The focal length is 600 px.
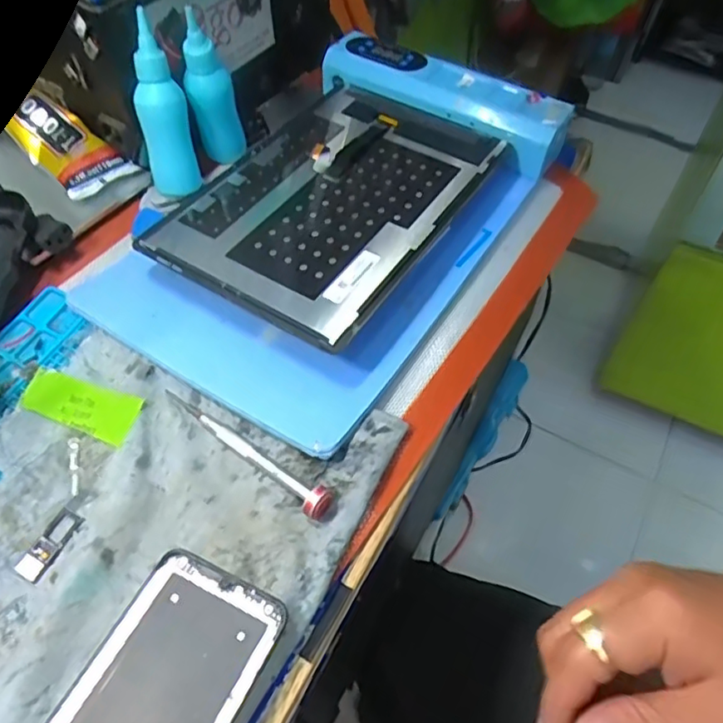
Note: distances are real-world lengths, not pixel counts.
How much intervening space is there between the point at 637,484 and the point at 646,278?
60.8 cm

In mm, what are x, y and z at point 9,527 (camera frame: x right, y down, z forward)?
(-187, 88, 319)

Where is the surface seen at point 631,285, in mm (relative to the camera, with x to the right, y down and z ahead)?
(701, -198, 1562)

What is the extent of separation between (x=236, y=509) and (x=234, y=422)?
0.180ft

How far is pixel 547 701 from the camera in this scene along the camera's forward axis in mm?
268

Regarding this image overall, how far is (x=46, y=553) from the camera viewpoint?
0.31 metres

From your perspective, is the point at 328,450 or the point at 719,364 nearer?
the point at 328,450

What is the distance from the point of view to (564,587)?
1.28 m

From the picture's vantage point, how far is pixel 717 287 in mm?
986

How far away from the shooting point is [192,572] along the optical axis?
0.989 feet

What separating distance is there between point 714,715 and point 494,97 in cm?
42.8

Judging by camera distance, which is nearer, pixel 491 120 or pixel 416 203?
pixel 416 203

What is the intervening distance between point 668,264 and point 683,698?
88.2 centimetres

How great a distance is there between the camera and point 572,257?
1.62m

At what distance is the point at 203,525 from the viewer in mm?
318

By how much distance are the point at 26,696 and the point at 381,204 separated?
34.1cm

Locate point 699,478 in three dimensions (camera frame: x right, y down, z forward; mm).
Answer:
(682, 236, 1213)

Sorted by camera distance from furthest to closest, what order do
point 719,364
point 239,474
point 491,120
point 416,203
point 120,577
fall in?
1. point 719,364
2. point 491,120
3. point 416,203
4. point 239,474
5. point 120,577

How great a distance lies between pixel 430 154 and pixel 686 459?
1.05 metres

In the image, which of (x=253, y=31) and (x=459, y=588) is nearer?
(x=253, y=31)

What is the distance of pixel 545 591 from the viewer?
1.29 metres

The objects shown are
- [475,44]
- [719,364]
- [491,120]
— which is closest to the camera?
[491,120]

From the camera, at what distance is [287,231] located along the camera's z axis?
0.40m
